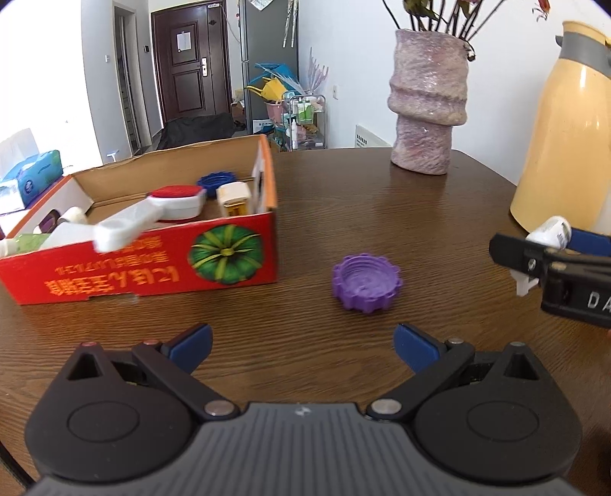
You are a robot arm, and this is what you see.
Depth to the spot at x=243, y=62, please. 228.7 cm
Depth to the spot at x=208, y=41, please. 321.3 cm
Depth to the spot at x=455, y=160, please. 51.0 cm
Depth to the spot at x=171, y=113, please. 376.6 cm
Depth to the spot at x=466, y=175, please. 44.7 cm
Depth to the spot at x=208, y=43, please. 323.8 cm
